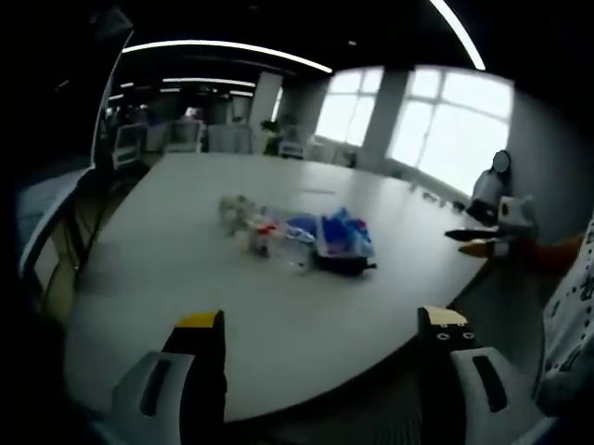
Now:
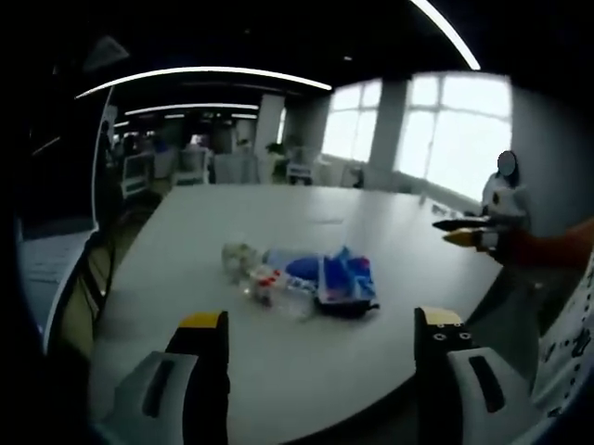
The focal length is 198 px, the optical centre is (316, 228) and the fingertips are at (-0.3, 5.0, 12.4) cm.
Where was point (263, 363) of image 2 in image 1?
[259, 315]
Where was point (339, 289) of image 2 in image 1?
[338, 244]
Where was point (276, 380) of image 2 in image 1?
[273, 334]
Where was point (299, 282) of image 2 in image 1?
[298, 232]
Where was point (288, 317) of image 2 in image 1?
[285, 269]
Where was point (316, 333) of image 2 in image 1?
[314, 287]
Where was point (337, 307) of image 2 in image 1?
[336, 261]
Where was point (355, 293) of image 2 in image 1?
[354, 247]
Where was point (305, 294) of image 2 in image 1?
[304, 246]
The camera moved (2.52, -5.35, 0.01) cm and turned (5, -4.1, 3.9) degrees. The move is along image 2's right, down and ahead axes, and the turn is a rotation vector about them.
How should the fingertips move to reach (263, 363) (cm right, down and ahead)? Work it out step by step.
Same point in image 1: (259, 315)
Lens distortion: too large to triangulate
Estimated depth: about 22.0 cm
Right of the camera: about -7.4 cm
Down from the camera: about 18.8 cm
Offset = (right, down, depth) - fingertips = (-7.4, 18.8, 22.0) - (-0.3, 5.0, 12.4) = (-7.1, 13.8, 9.6) cm
Between the fingers? no
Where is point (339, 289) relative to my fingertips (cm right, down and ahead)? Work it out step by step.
Same point in image 1: (338, 244)
Lens distortion: too large to triangulate
Estimated depth: about 33.8 cm
Right of the camera: about 4.1 cm
Down from the camera: about 10.9 cm
Offset = (right, down, depth) - fingertips = (4.1, 10.9, 33.8) - (-0.3, 5.0, 12.4) = (4.4, 5.9, 21.4) cm
Between the fingers? no
